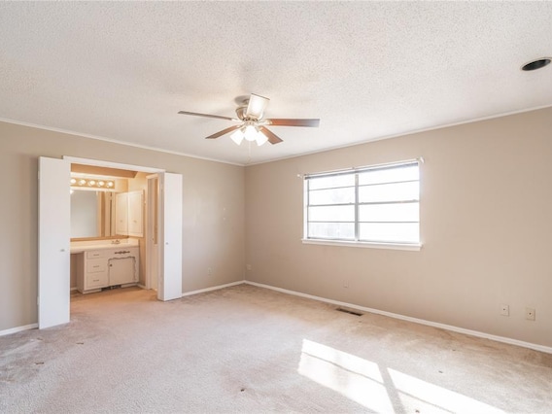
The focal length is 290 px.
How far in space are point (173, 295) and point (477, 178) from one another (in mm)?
4698

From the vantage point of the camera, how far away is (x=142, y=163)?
4.64 meters

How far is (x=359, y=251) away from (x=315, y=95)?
2.57m

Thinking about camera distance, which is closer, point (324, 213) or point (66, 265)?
point (66, 265)

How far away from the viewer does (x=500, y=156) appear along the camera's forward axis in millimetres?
3311

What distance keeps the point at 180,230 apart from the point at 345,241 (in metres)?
2.79

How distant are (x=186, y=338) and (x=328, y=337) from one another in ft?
5.38

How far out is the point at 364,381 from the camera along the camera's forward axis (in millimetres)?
2495

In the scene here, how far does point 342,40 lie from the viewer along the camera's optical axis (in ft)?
6.22

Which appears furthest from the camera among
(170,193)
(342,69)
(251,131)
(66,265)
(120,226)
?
(120,226)

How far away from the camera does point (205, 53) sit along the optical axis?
6.66 ft

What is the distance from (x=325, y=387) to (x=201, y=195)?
13.0ft

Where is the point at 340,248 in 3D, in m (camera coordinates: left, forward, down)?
(-1.02, 4.67, 0.65)

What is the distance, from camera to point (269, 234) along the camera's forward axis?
5.72 metres

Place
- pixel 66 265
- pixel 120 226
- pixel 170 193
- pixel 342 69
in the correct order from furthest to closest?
pixel 120 226 > pixel 170 193 > pixel 66 265 > pixel 342 69

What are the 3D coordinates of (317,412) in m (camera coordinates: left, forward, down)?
(-0.29, 2.08, 1.46)

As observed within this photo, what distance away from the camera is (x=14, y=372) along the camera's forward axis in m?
2.55

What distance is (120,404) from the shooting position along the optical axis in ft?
7.01

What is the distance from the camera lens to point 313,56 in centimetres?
209

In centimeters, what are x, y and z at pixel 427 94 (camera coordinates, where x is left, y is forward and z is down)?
(-141, 277, -105)

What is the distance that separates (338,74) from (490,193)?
2.37m

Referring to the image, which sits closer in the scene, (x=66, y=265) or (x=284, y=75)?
(x=284, y=75)

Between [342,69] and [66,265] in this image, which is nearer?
[342,69]
